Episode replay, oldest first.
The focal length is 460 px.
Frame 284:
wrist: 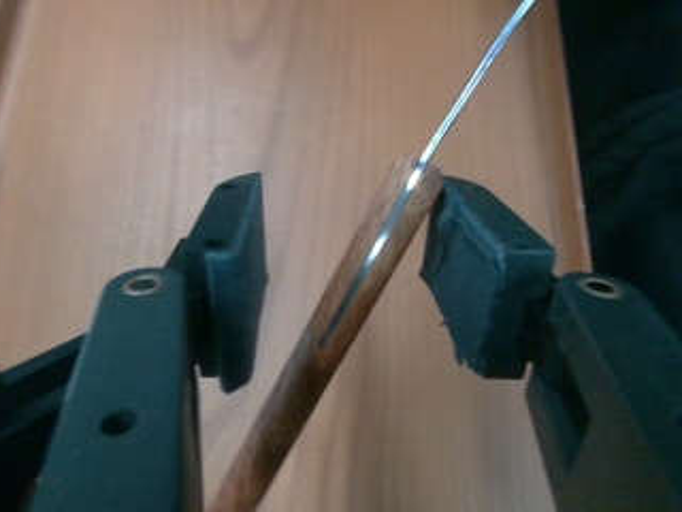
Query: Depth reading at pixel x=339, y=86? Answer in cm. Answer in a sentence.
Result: It's 21.3cm away.
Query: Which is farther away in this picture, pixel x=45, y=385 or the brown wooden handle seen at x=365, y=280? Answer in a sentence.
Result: The brown wooden handle seen at x=365, y=280 is further.
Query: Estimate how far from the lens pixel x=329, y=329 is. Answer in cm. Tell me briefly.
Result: Roughly 9.1cm.
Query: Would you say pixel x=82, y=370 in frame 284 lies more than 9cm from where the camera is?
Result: no
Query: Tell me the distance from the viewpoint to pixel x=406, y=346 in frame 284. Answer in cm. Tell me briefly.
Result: Estimated at 18.1cm.
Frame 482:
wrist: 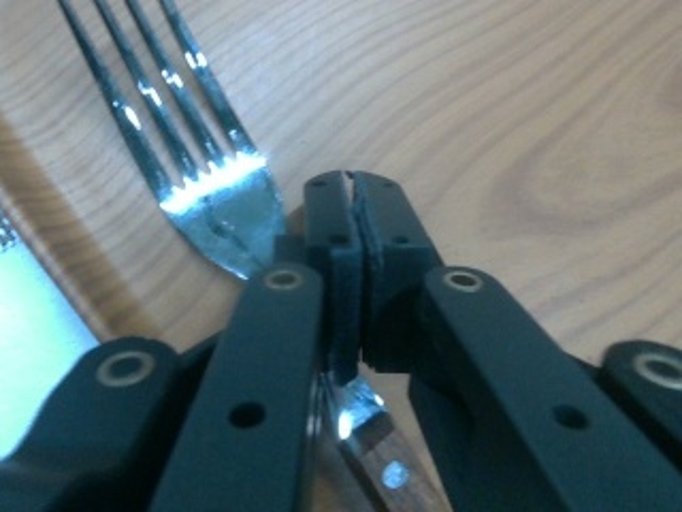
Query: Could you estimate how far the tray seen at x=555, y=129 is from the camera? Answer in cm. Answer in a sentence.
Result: It's about 13.1cm away.
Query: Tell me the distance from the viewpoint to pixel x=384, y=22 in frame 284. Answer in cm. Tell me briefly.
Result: Somewhere near 22.3cm.
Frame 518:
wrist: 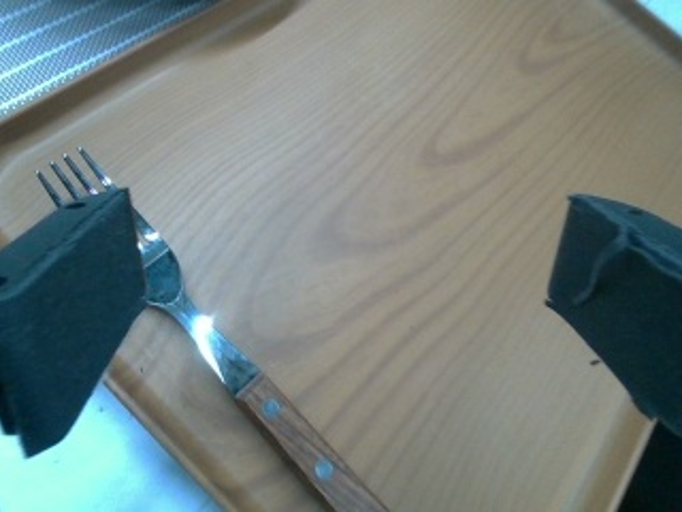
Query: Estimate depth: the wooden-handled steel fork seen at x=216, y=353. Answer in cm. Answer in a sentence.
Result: It's about 16.3cm away.
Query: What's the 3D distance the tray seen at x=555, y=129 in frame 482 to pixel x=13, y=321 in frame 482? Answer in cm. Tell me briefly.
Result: 14.2cm or so.
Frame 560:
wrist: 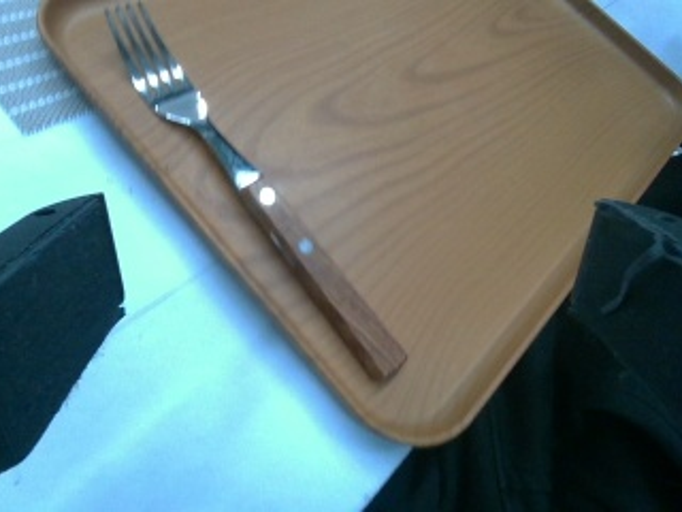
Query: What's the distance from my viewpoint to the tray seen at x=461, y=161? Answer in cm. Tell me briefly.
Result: 26.0cm from the camera.
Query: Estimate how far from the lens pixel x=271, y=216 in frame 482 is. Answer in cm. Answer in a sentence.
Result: Its depth is about 10.5cm.
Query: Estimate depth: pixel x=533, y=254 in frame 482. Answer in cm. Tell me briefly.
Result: Roughly 12.8cm.
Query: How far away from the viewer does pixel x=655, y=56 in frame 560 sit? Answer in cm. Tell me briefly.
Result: Maybe 37.0cm.
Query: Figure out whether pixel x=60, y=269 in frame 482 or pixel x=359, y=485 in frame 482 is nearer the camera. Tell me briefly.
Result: Should be pixel x=60, y=269 in frame 482.
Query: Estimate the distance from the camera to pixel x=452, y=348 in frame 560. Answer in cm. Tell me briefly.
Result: 20.6cm from the camera.
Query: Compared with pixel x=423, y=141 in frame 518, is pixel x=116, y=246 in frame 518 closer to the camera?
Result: yes
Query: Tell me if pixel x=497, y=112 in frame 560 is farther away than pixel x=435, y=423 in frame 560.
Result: yes
